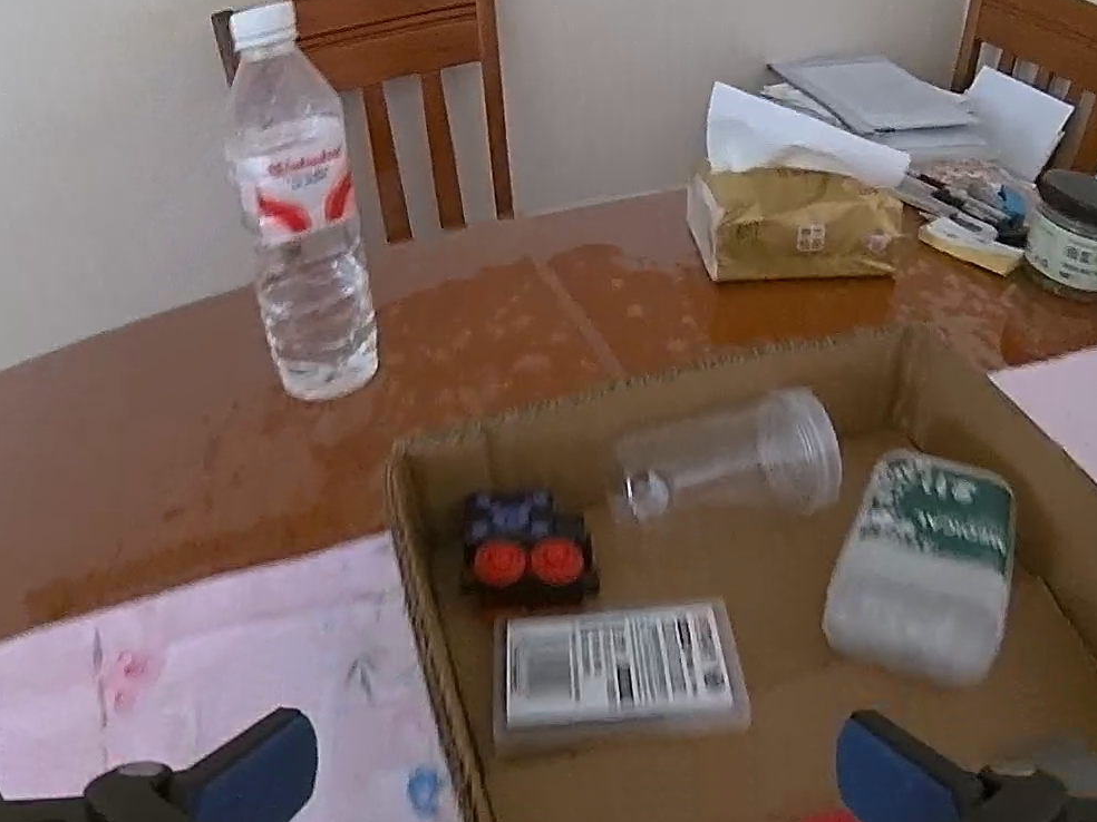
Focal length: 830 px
wondering how long the white barcode label near <627, 661> is
(Unit: m) Just the number. Answer: 0.077
Quick check: how far is the white container near <923, 570> from the white barcode label near <627, 661>, in m? Just the number. Answer: 0.108
